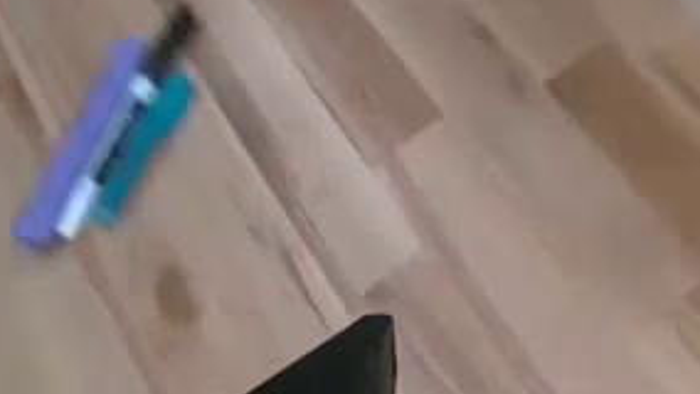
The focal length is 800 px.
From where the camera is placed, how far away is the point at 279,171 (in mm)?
400

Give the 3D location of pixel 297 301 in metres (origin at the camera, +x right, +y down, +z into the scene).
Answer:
(-0.022, 0.047, 0.368)

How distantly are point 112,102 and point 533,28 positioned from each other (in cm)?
22.0

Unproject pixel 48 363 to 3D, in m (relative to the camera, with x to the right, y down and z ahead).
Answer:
(-0.140, 0.079, 0.408)

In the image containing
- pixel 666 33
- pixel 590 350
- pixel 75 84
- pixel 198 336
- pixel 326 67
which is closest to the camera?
pixel 590 350

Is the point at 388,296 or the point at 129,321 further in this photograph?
the point at 129,321

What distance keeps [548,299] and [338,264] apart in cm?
9.7

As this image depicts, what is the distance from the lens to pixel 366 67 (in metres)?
0.404

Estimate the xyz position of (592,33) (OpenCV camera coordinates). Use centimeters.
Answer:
(11.4, -7.7, 36.2)

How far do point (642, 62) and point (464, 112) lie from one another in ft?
0.278

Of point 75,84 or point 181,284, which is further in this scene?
point 75,84

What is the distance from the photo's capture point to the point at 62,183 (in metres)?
0.430

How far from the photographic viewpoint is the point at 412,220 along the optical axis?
36.0 cm

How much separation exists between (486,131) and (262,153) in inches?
4.47

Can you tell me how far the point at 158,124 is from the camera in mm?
434

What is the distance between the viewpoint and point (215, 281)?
0.389 meters

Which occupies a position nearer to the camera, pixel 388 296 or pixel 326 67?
pixel 388 296

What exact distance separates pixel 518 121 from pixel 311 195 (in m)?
0.104

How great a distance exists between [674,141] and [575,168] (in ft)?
0.144

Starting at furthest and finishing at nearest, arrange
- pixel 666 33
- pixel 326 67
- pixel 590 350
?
pixel 326 67, pixel 666 33, pixel 590 350

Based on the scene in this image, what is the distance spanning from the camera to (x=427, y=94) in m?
0.384

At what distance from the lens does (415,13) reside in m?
0.406

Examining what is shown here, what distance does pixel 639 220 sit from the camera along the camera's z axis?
0.318 m
